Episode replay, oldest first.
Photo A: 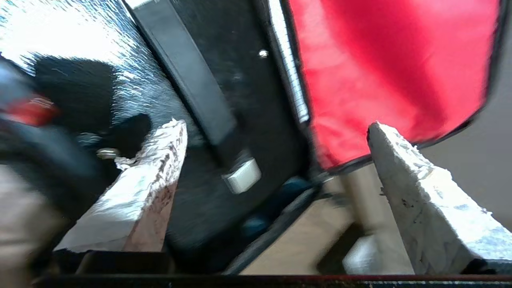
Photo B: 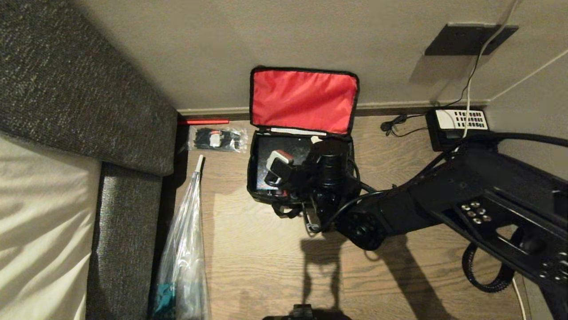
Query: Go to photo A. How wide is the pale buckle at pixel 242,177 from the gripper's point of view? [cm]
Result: 3.4
